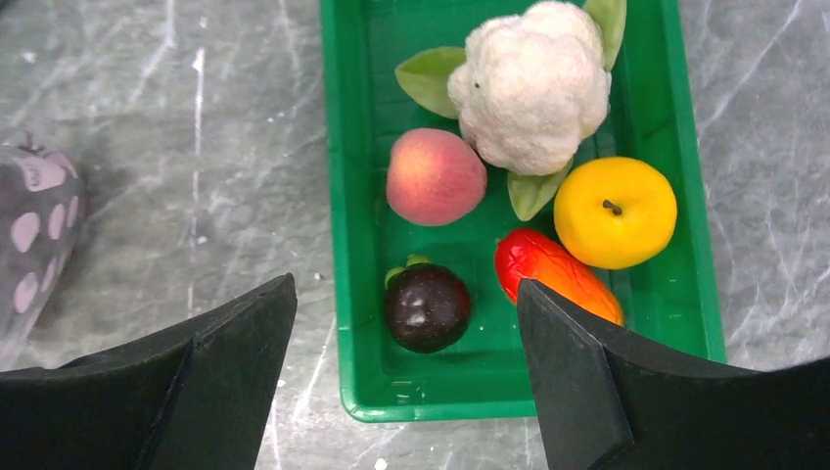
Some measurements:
(1) To get the green tray at 343,196 to the plum at 425,306, which way does it have to go in the frame: down or up? Format: JSON
Solution: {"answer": "down"}
(2) Assuming the gripper stays put, which way should the green tray at 343,196 be moved to align with it? Answer left or right. Format: JSON
Solution: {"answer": "right"}
